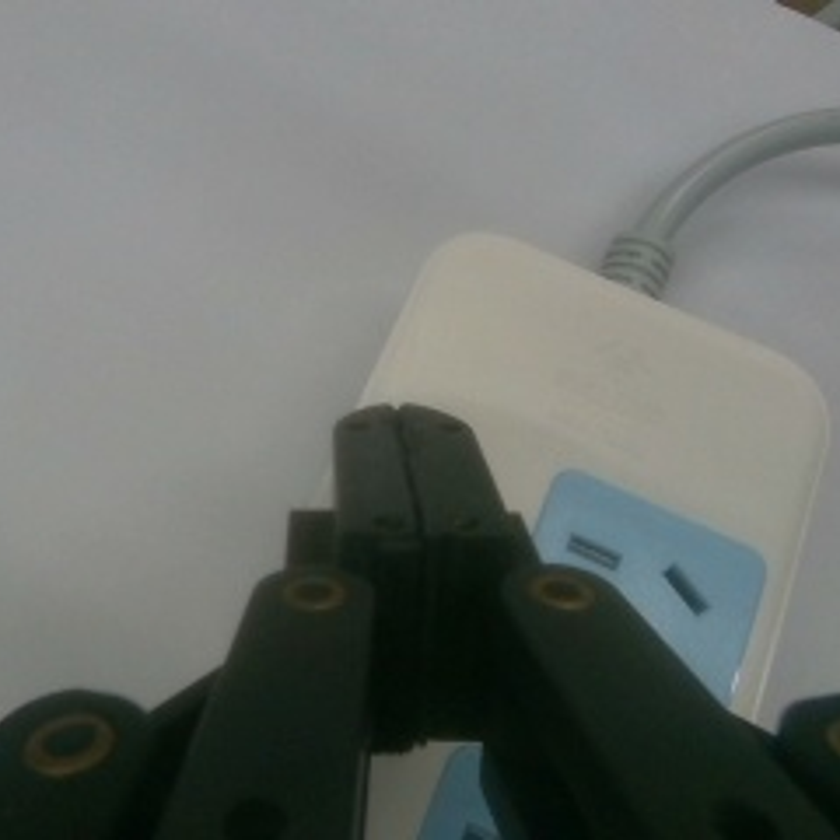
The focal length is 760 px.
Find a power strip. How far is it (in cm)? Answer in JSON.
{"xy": [652, 425], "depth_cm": 12.0}
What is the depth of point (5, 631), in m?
0.133
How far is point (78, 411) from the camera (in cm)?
14.5
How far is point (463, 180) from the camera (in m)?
0.164
